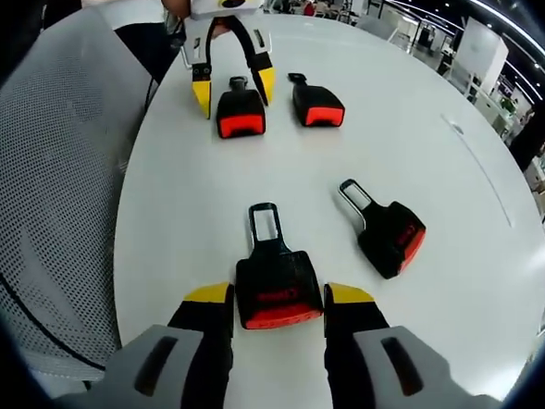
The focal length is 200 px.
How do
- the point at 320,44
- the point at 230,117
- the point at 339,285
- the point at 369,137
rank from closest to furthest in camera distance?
1. the point at 339,285
2. the point at 230,117
3. the point at 369,137
4. the point at 320,44

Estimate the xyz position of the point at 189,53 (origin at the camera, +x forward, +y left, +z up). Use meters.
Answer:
(0.157, 0.094, 0.170)

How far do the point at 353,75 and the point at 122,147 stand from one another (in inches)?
17.40

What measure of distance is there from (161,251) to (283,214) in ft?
0.35

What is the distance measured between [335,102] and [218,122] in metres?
0.13

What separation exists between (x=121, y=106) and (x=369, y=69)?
0.54m

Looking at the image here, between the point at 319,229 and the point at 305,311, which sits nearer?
the point at 305,311

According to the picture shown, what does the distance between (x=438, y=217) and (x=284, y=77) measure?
31.6 centimetres

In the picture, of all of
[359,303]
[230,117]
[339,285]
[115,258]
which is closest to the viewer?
[359,303]

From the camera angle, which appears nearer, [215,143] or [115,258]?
[115,258]

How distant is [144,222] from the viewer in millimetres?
151

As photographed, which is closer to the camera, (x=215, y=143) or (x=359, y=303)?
(x=359, y=303)

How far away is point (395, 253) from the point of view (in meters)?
0.12

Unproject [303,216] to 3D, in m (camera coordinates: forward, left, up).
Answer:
(0.164, -0.027, -0.011)

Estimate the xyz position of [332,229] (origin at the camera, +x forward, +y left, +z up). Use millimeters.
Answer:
(159, -51, -22)

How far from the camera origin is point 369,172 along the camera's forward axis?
0.20 metres

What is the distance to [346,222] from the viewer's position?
164 millimetres

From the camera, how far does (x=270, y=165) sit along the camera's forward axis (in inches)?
7.47

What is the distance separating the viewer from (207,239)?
14.9 cm

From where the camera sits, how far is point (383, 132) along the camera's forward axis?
0.24 m

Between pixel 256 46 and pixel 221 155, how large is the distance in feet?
0.46

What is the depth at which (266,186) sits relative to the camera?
0.18 m

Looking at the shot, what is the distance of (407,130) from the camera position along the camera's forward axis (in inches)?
9.93
